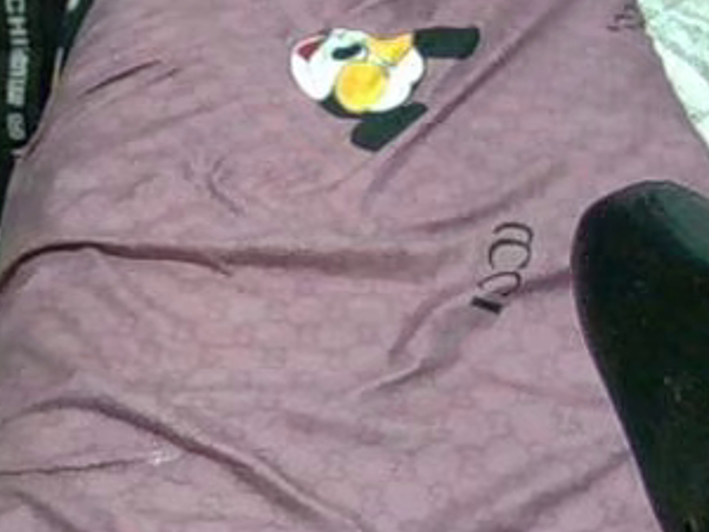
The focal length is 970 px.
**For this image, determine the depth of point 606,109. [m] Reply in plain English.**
From where the picture was taken, point 606,109 is about 0.659 meters away.

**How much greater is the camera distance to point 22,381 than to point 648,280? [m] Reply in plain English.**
Measured from the camera, point 22,381 sits behind point 648,280 by 0.403 meters.

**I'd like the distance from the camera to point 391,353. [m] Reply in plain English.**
Point 391,353 is at a depth of 0.512 meters.

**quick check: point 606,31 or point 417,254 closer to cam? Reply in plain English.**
From the camera's viewpoint, the closer of point 606,31 and point 417,254 is point 417,254.

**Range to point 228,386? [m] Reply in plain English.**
From the look of it, point 228,386 is 0.489 meters from the camera.

